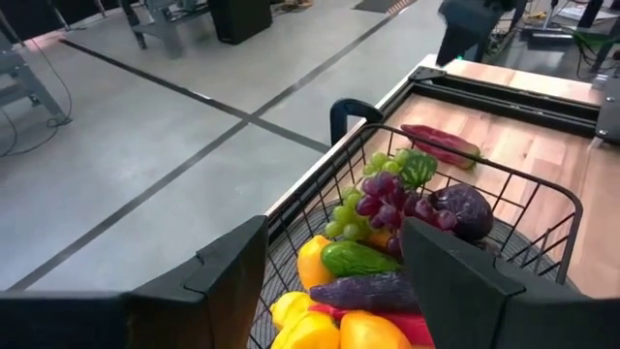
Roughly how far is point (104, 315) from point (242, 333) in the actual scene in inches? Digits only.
2.0
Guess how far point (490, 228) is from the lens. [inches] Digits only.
11.7
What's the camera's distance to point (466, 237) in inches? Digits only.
11.7
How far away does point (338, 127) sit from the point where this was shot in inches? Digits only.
23.6
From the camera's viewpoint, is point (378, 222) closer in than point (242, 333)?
No.
